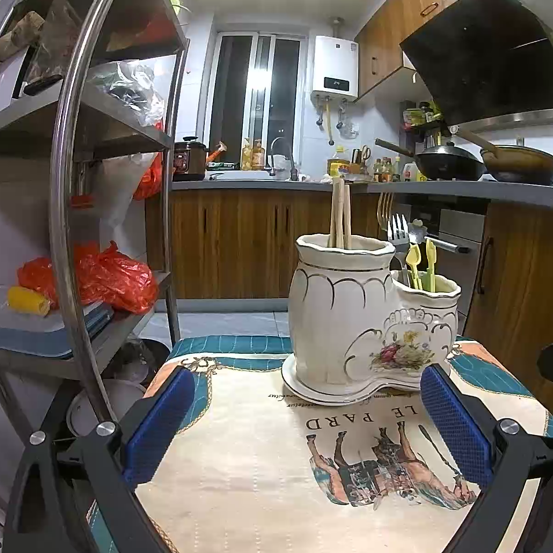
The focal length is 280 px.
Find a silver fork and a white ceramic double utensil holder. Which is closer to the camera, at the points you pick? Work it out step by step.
Silver fork: at (398, 235), depth ≈ 29.4 cm
White ceramic double utensil holder: at (365, 333), depth ≈ 21.6 cm
Comparison: 21.6 < 29.4
Closer to the camera: white ceramic double utensil holder
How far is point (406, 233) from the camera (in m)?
0.29
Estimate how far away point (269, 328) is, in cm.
154.3
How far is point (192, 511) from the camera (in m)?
0.13
